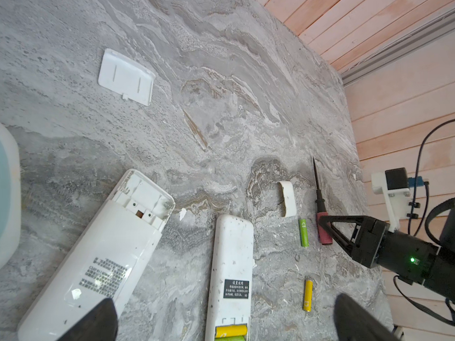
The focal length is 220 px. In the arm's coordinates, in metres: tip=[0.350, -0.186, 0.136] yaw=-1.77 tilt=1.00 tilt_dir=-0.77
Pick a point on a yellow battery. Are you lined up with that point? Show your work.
Yellow battery: pixel (234, 330)
Going straight down, the gripper lands at: (132, 288)
Offset right in the picture ≈ 0.110 m
Offset up in the picture ≈ -0.046 m
Picture right, in the arm's axes = (cos(yaw), sin(yaw)) = (cos(-1.77), sin(-1.77)) = (-0.198, -0.980)
Picture up, in the arm's axes = (-sin(yaw), cos(yaw)) = (0.980, -0.198)
Move = offset right × picture right + offset up × picture up = 0.110 × (-0.198, -0.980) + (-0.046) × (0.980, -0.198) = (-0.067, -0.099) m
New position = tip + move = (0.350, -0.186) + (-0.067, -0.099) = (0.283, -0.285) m
Length of the move = √((-0.067)² + (-0.099)²) = 0.120 m
Lined up (within 0.02 m)? 0.120 ≥ 0.02, so no
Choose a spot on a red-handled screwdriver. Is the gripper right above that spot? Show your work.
Red-handled screwdriver: pixel (325, 239)
Going straight down, the gripper lands at: (132, 288)
Offset right in the picture ≈ 0.331 m
Offset up in the picture ≈ 0.052 m
Picture right, in the arm's axes = (cos(yaw), sin(yaw)) = (cos(-1.77), sin(-1.77)) = (-0.198, -0.980)
Picture up, in the arm's axes = (-sin(yaw), cos(yaw)) = (0.980, -0.198)
Move = offset right × picture right + offset up × picture up = 0.331 × (-0.198, -0.980) + 0.052 × (0.980, -0.198) = (-0.015, -0.335) m
New position = tip + move = (0.350, -0.186) + (-0.015, -0.335) = (0.335, -0.521) m
Length of the move = √((-0.015)² + (-0.335)²) = 0.335 m
Lined up (within 0.02 m)? 0.335 ≥ 0.02, so no
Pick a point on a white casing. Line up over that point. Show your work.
White casing: pixel (101, 269)
Going straight down, the gripper lands at: (132, 288)
Offset right in the picture ≈ -0.025 m
Offset up in the picture ≈ 0.013 m
Picture right, in the arm's axes = (cos(yaw), sin(yaw)) = (cos(-1.77), sin(-1.77)) = (-0.198, -0.980)
Picture up, in the arm's axes = (-sin(yaw), cos(yaw)) = (0.980, -0.198)
Move = offset right × picture right + offset up × picture up = -0.025 × (-0.198, -0.980) + 0.013 × (0.980, -0.198) = (0.018, 0.022) m
New position = tip + move = (0.350, -0.186) + (0.018, 0.022) = (0.368, -0.164) m
Length of the move = √(0.018² + 0.022²) = 0.028 m
Lined up to begin with (within 0.02 m)? 0.028 ≥ 0.02, so no
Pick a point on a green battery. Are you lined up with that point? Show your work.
Green battery: pixel (301, 220)
Going straight down, the gripper lands at: (132, 288)
Offset right in the picture ≈ 0.272 m
Offset up in the picture ≈ 0.078 m
Picture right, in the arm's axes = (cos(yaw), sin(yaw)) = (cos(-1.77), sin(-1.77)) = (-0.198, -0.980)
Picture up, in the arm's axes = (-sin(yaw), cos(yaw)) = (0.980, -0.198)
Move = offset right × picture right + offset up × picture up = 0.272 × (-0.198, -0.980) + 0.078 × (0.980, -0.198) = (0.023, -0.282) m
New position = tip + move = (0.350, -0.186) + (0.023, -0.282) = (0.373, -0.468) m
Length of the move = √(0.023² + (-0.282)²) = 0.283 m
Lined up (within 0.02 m)? 0.283 ≥ 0.02, so no
